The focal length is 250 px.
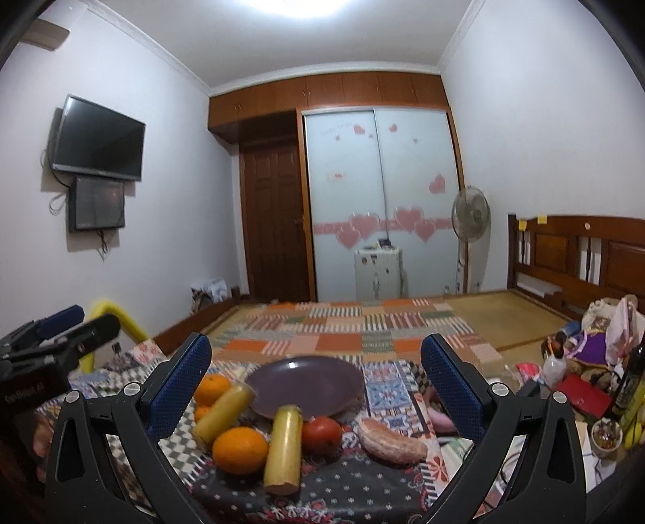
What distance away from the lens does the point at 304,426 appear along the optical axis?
0.815ft

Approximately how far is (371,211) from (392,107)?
43.22 inches

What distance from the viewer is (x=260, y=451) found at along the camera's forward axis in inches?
7.96

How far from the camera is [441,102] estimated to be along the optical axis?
6.202ft

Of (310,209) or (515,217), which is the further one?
(310,209)

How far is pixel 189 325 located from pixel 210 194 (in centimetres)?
178.3

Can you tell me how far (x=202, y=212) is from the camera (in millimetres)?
2241

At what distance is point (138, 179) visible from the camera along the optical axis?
4.125 feet

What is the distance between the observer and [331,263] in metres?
2.324

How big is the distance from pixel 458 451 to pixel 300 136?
2.463m

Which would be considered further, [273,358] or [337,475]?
[273,358]

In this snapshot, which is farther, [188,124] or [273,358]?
[188,124]

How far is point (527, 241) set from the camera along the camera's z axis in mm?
1136

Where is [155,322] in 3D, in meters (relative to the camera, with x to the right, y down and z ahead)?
(-1.147, 0.394, 1.490)

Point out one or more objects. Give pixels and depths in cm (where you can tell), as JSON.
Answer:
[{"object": "red box", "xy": [580, 397]}, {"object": "purple plate", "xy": [306, 386], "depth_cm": 37.8}, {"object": "tomato", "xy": [321, 433], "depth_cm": 23.2}, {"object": "pinkish sweet potato", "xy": [391, 443], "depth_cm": 21.8}]

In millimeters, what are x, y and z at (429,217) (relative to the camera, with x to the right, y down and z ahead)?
(1059, -468, 2113)

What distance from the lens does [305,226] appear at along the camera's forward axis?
225.8 centimetres

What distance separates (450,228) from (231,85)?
8.955 feet
